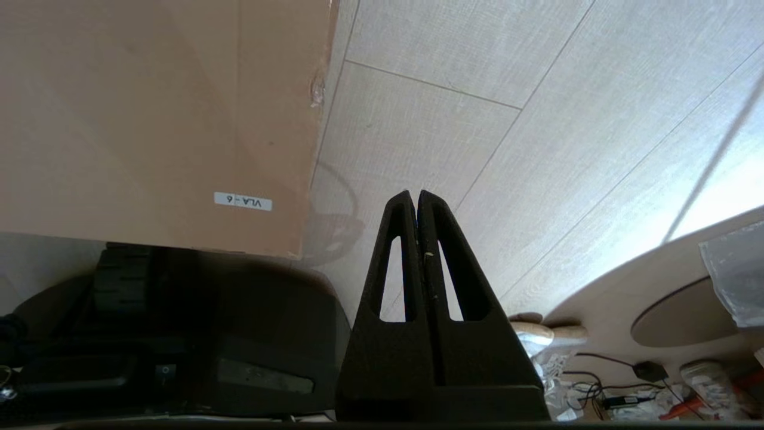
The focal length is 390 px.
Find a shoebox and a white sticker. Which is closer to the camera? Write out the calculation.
Shoebox: at (163, 91), depth ≈ 22.5 cm
White sticker: at (227, 199), depth ≈ 27.9 cm
Depths: 22.5 < 27.9
Closer: shoebox
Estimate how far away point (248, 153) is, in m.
0.26
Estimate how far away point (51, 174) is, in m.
0.25
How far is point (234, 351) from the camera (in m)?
0.40
